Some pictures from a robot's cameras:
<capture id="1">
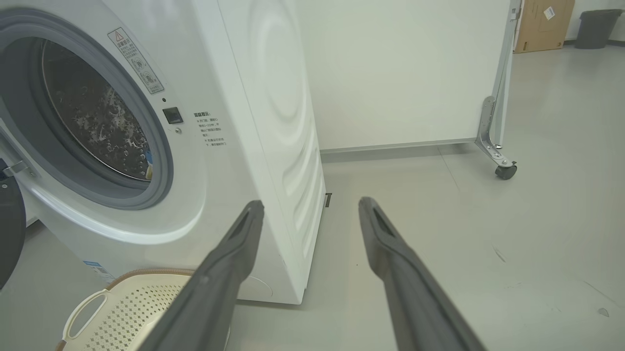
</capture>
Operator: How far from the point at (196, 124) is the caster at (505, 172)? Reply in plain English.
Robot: Around 91.9 cm, point to point.
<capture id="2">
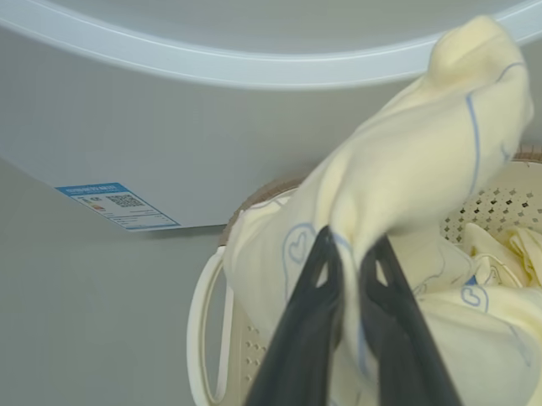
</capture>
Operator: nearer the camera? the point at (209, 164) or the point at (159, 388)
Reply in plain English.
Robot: Should be the point at (209, 164).
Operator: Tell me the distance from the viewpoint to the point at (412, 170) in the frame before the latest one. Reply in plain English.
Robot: Estimated at 93.2 cm.
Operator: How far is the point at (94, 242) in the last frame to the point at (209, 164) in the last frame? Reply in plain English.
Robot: ~25.8 cm
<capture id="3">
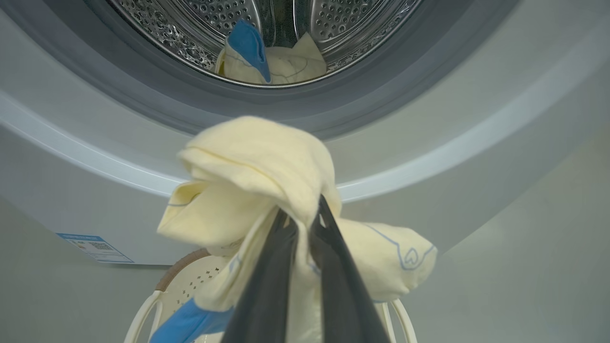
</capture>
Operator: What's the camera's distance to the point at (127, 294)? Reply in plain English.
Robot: 39.0 cm from the camera.
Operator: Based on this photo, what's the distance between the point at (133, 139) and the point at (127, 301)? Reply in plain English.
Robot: approx 34.2 cm
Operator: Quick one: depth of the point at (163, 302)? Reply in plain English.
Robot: The point at (163, 302) sits about 29.1 cm away.
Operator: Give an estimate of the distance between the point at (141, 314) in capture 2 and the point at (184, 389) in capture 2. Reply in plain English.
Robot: Best guess: 9.5 cm.
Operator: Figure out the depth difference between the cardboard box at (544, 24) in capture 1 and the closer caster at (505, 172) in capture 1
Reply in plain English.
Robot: 91.3 cm.
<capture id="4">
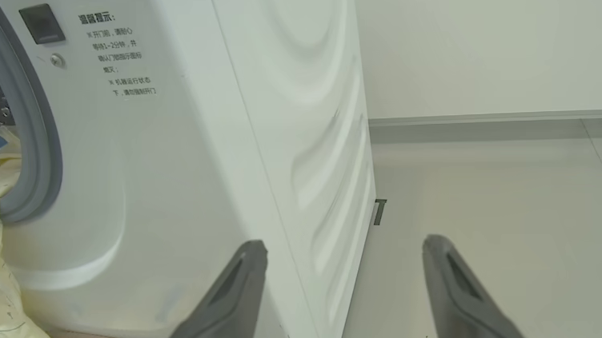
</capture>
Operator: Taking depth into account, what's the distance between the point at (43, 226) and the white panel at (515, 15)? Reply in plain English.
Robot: I'd say 79.1 cm.
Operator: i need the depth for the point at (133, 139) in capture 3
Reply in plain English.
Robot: The point at (133, 139) in capture 3 sits about 20.8 cm away.
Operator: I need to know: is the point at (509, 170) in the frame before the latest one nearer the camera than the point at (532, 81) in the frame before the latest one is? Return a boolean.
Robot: false
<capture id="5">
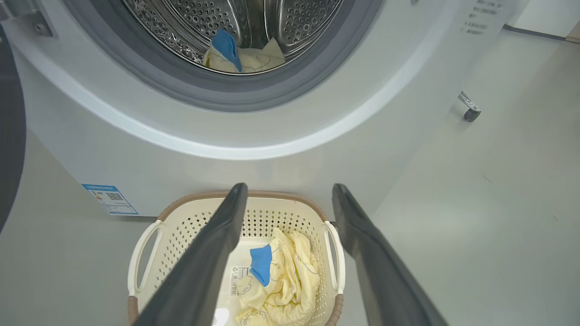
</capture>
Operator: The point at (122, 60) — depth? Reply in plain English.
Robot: About 24.6 cm from the camera.
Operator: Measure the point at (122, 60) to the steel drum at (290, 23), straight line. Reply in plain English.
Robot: My estimate is 41.7 cm.
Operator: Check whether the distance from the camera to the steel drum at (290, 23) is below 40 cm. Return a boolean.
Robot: false
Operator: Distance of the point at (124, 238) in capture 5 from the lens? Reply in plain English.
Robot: It's 46.4 cm away.
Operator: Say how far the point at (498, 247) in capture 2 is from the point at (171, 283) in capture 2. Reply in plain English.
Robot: Looks like 34.7 cm.
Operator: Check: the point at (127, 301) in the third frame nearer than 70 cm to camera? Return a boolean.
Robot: true
